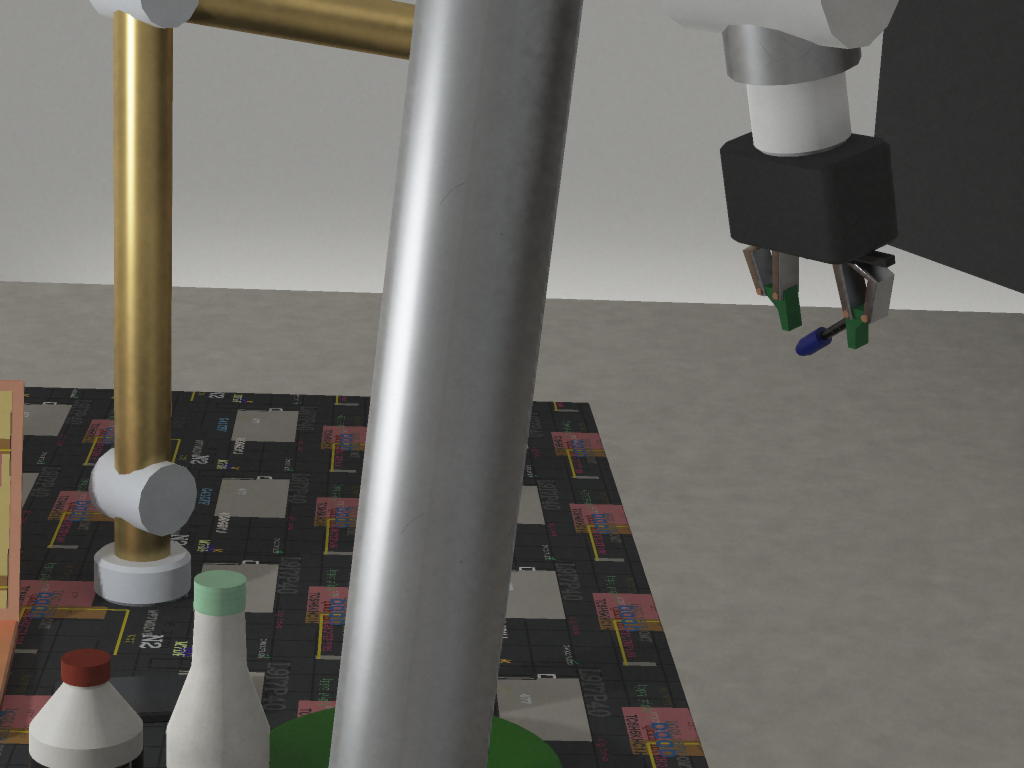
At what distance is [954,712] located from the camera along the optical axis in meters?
3.311

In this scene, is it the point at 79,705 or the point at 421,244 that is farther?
the point at 79,705

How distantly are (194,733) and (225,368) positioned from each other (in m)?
3.762

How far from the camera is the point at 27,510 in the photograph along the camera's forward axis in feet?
6.863

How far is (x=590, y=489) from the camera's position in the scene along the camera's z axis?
87.87 inches

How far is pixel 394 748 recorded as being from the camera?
1095 millimetres

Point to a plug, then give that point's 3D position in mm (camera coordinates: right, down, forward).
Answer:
(819, 338), at (193, -28, 1397)

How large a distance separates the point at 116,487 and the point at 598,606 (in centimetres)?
42.1

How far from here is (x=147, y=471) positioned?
184.4cm

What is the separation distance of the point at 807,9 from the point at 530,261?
0.286 metres

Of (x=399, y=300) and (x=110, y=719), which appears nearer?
(x=399, y=300)

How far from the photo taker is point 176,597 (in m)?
1.878

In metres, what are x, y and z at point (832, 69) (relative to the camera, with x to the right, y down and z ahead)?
(0.186, -0.183, 1.297)

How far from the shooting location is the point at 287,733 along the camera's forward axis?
158.3cm

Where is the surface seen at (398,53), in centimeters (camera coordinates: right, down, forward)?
(-9.6, -27.9, 188.2)

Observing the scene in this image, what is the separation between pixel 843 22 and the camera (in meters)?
1.266

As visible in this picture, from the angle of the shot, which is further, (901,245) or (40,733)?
(901,245)

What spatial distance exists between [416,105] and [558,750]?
0.699 m
